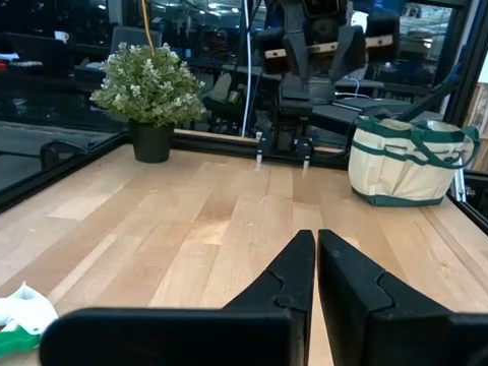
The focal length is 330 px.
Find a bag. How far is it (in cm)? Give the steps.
Position in the image: (407, 161)
Edge pixels: (349, 158), (462, 167)
Apparent size = sqrt((462 - 349)^2 + (167 - 158)^2) = 113 px
Actual size: about 21.0 cm
Distance = focal length * actual size / apparent size = 330 * 21.0 / 113 = 61.3 cm
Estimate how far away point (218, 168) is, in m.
0.696
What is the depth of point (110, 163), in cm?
64.3
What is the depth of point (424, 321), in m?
0.040
